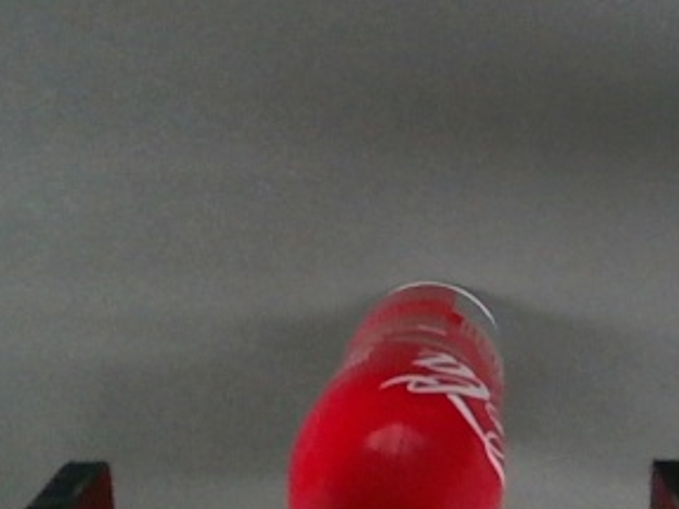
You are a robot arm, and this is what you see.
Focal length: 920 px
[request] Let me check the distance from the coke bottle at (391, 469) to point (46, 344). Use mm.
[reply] 193
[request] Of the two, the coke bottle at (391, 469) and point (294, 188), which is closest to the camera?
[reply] coke bottle at (391, 469)
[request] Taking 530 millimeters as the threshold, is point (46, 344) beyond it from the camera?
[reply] no
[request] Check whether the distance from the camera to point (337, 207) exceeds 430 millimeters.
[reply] no
